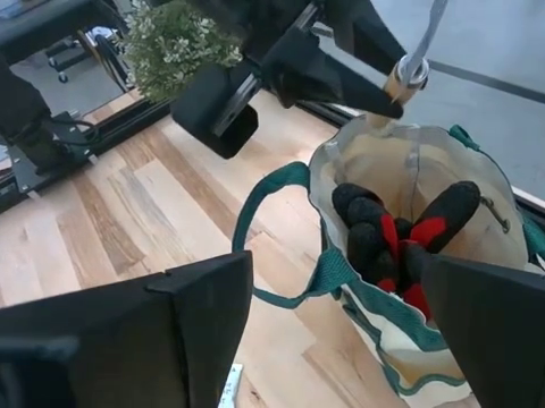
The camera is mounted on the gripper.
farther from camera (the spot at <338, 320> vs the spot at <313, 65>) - The spot at <338, 320>
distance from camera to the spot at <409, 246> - 23.7 cm
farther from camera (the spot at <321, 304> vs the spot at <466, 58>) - The spot at <466, 58>
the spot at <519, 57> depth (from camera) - 199.5 cm
